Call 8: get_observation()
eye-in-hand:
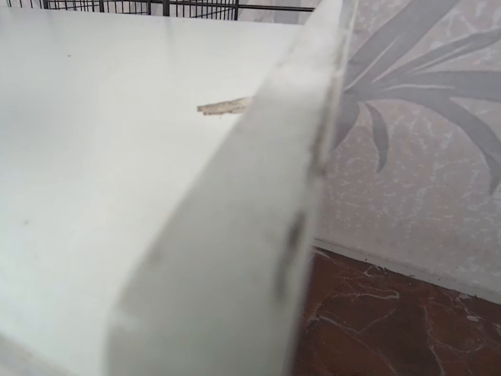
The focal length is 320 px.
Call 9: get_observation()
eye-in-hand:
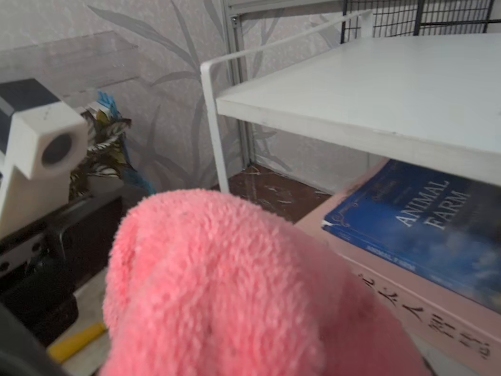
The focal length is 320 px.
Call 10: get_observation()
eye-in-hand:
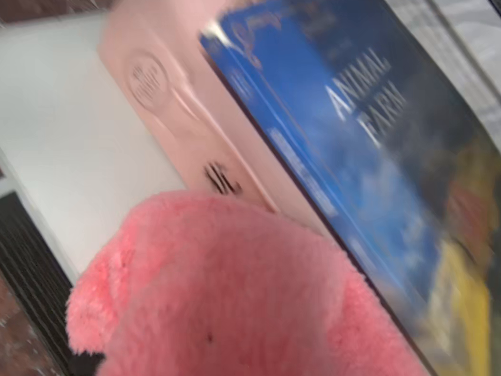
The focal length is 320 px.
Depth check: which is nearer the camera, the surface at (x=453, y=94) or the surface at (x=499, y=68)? the surface at (x=453, y=94)
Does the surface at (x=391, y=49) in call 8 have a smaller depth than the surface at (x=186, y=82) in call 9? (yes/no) yes
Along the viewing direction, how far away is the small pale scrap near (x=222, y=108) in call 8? 9.1 centimetres
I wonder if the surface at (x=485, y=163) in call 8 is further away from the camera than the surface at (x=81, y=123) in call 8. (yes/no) yes
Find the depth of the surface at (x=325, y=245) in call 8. 56.3 centimetres
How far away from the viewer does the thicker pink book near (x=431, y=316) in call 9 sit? 26.1 centimetres
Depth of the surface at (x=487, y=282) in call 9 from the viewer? 23.7 centimetres
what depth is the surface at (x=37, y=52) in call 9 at 53.8 centimetres
